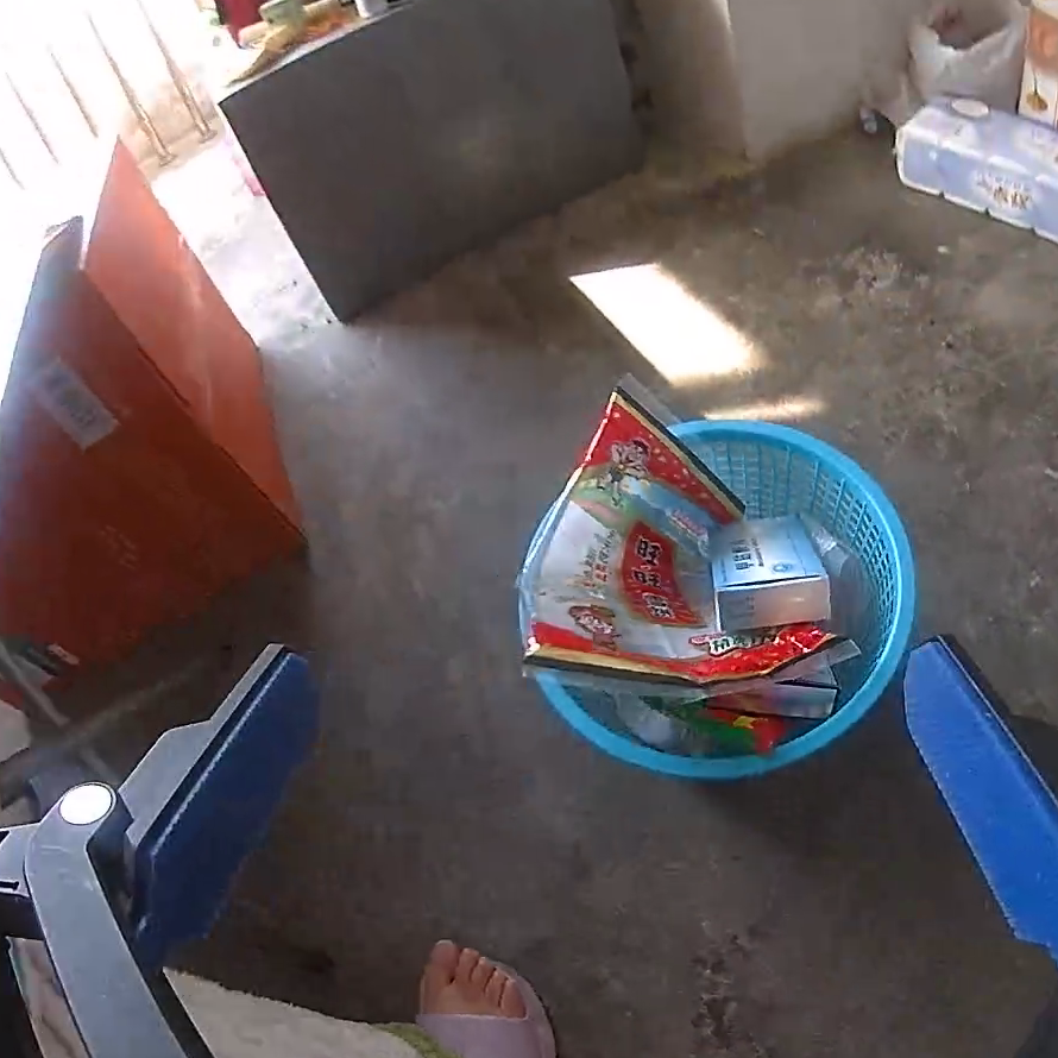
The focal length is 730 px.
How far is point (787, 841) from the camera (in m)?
0.518
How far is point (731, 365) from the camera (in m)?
0.837
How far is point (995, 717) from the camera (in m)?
0.082
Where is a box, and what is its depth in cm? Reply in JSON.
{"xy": [768, 580], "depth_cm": 41.7}
